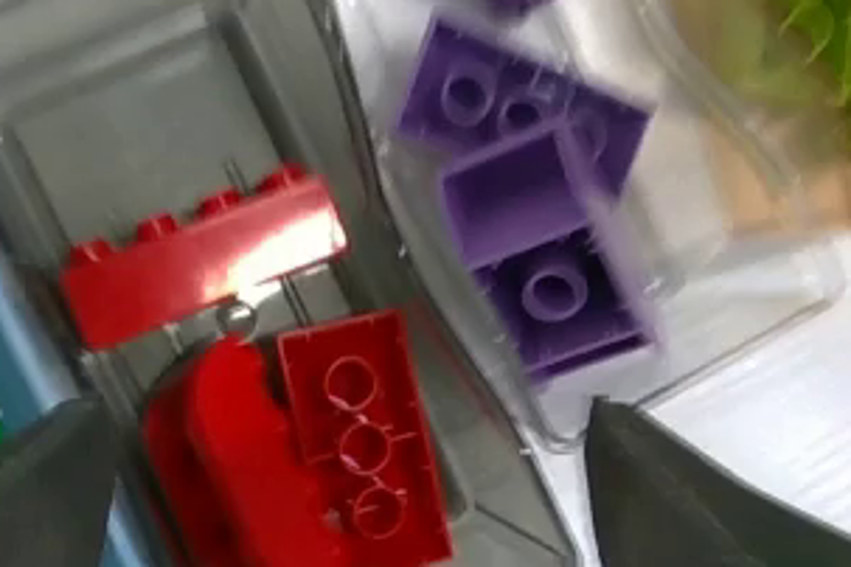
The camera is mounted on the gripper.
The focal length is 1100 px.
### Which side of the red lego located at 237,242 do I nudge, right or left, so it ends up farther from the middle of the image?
right

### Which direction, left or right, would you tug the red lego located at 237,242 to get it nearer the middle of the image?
right

